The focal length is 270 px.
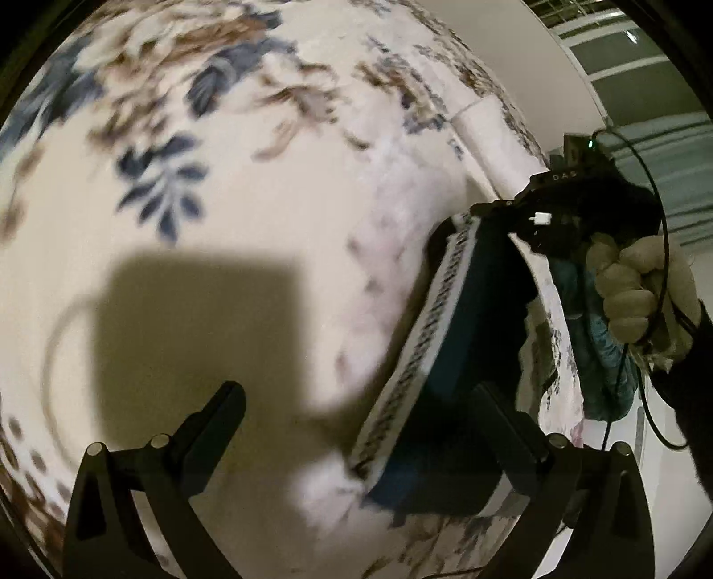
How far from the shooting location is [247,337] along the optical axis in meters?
0.130

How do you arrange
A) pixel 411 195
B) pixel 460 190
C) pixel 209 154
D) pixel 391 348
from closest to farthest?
pixel 209 154
pixel 391 348
pixel 411 195
pixel 460 190

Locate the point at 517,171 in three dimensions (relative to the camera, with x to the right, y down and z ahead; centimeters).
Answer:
(28.8, -22.9, 39.5)

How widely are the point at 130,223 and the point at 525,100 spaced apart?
1.708m

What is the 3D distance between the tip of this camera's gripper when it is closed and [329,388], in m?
0.032

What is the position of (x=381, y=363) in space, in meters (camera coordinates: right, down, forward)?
(0.015, 0.044, 0.177)

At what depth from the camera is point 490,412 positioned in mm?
87

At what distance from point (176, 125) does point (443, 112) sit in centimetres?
37.7

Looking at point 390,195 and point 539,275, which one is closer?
point 390,195

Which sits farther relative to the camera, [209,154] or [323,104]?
[323,104]

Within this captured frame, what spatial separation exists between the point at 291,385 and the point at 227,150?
0.476ft

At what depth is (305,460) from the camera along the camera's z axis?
0.440ft

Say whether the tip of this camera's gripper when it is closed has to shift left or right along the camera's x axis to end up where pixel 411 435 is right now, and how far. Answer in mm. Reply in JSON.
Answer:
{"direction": "right", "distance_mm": 31}

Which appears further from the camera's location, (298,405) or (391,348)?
(391,348)

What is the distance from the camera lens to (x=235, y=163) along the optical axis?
5.48 inches

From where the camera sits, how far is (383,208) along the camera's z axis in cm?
20.5

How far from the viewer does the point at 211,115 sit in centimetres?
13.1

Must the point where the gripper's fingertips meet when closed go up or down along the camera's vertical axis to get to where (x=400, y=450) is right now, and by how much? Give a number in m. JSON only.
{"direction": "down", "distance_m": 0.051}

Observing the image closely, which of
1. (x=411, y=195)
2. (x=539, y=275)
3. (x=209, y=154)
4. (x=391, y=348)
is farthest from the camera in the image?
(x=539, y=275)

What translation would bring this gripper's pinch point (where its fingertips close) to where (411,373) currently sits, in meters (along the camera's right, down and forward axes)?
(0.033, 0.011, 0.030)

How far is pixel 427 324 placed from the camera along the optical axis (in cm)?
18.1

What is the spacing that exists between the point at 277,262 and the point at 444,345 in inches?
4.39

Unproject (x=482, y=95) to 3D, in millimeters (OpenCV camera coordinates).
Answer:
(340, -554, 540)

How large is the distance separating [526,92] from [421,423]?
5.498ft

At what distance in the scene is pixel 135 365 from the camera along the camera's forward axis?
9.3 cm

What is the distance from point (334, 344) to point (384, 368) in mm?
41

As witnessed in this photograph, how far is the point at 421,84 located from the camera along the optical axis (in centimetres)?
32.5
